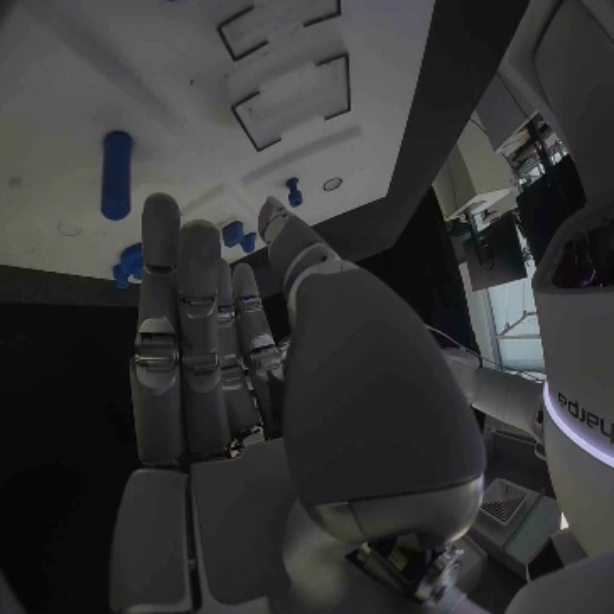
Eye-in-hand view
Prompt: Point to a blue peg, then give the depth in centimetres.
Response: column 115, row 176, 8.3 centimetres

